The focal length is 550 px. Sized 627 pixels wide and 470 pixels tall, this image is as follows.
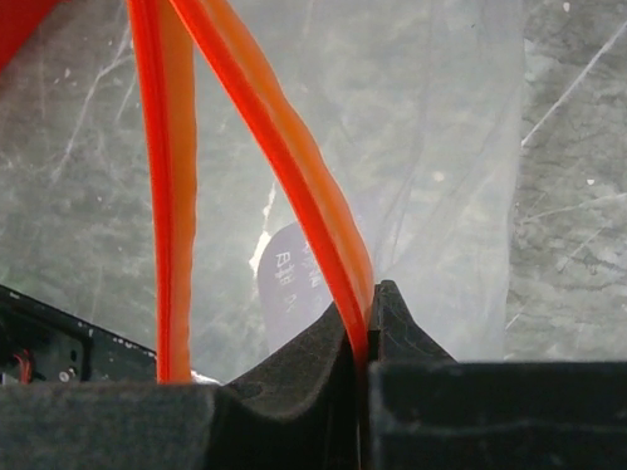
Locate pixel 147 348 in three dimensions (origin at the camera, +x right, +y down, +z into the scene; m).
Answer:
(-0.141, 0.098, 0.500)

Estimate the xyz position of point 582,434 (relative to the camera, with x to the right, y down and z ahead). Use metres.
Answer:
(0.016, 0.012, 0.030)

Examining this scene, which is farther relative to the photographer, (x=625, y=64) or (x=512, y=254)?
(x=512, y=254)

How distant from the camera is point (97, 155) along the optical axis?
1.536ft

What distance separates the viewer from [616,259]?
328 mm

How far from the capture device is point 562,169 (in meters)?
0.328

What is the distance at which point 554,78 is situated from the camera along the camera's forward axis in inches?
12.50

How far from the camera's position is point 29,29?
45.0cm

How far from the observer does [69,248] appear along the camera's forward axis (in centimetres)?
50.5

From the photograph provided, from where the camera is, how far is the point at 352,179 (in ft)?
1.265

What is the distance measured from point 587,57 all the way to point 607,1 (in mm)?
33

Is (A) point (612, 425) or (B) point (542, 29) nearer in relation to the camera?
(A) point (612, 425)

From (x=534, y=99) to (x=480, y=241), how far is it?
10.0 cm

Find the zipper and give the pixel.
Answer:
(278,135)

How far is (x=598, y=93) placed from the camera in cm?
30.9

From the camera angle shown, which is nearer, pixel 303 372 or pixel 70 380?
pixel 303 372

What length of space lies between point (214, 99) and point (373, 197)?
140 mm

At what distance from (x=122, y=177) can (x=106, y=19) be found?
0.121 meters
